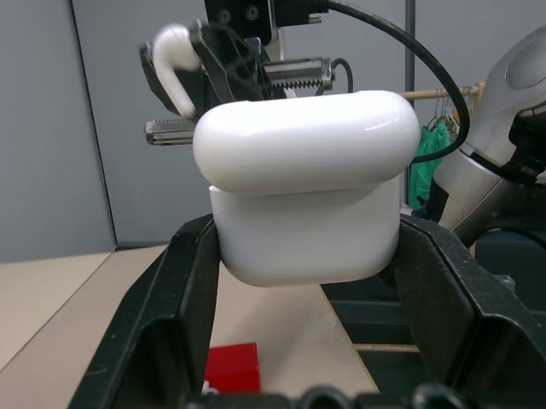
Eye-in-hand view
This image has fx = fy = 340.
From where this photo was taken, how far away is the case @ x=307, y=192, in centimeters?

7.9 cm

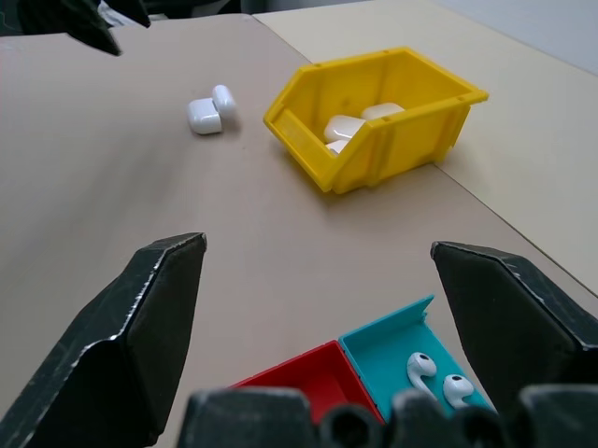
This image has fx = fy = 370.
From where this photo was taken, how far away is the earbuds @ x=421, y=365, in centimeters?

21.2 cm

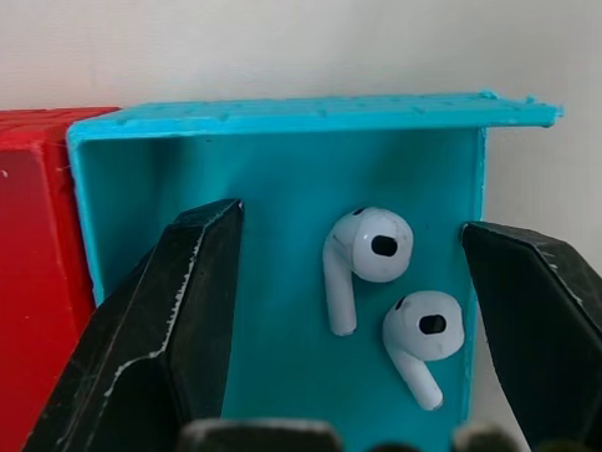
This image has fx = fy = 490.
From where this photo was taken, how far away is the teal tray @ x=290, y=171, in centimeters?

11.0 cm

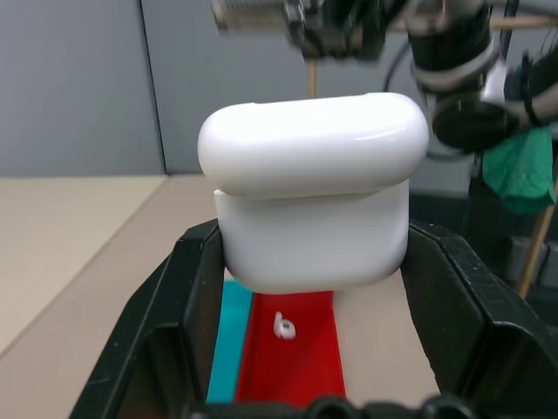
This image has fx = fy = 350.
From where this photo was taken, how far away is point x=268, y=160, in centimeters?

7.2 cm

